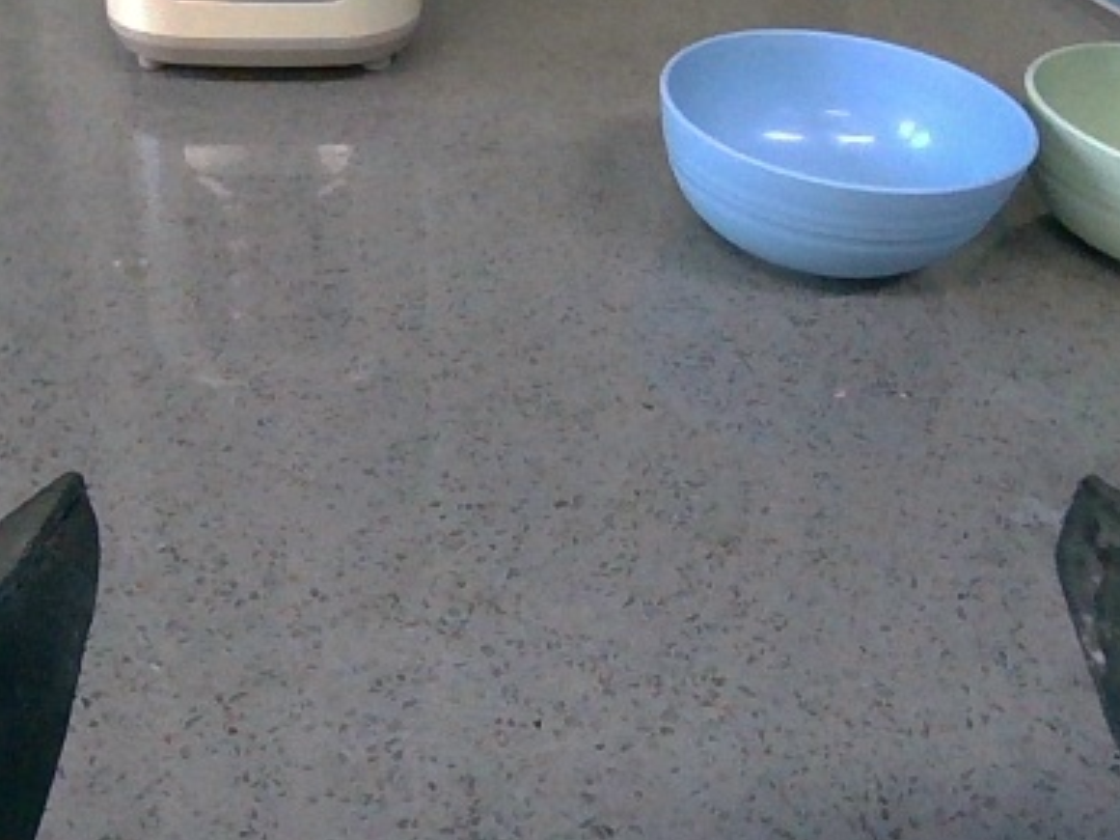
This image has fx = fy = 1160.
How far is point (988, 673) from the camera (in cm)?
27.9
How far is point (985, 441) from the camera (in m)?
0.353
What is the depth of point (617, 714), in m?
0.266
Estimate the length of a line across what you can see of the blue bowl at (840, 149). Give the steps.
Physical size ≈ 12.8 cm
Edges: (667, 154), (1034, 154)
Size in pixels = 1034 − 667 = 367 px
